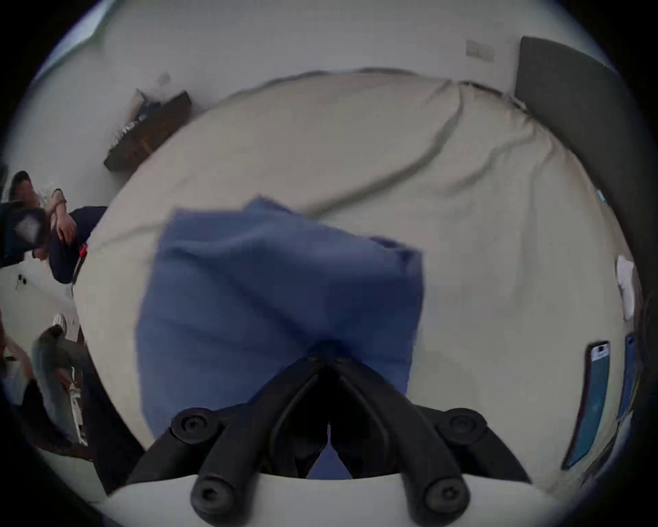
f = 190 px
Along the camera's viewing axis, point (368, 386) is 0.067 metres out.
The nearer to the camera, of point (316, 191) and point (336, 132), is point (316, 191).
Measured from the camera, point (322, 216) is 0.189 metres away.
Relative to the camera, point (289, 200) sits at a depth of 0.207 metres.
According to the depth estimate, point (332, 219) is 0.186 metres from the camera.
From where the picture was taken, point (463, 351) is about 0.112 metres away.
